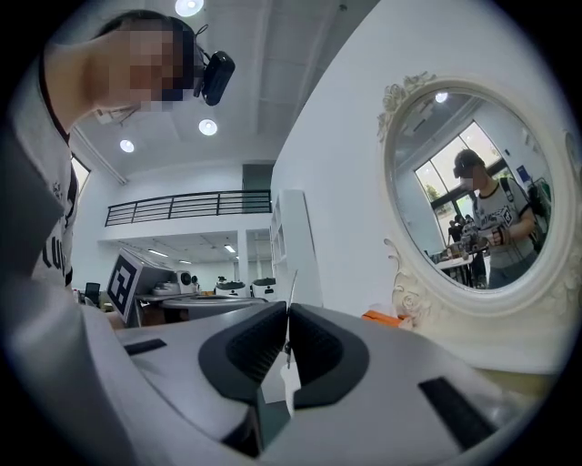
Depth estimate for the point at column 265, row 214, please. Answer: Approximately 381.6 cm.
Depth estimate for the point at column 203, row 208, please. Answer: Approximately 362.1 cm.
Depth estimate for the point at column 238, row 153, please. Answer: Approximately 432.8 cm.
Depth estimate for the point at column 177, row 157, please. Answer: Approximately 368.9 cm.
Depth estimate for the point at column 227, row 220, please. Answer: Approximately 354.8 cm.
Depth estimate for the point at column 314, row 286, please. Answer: Approximately 104.0 cm.
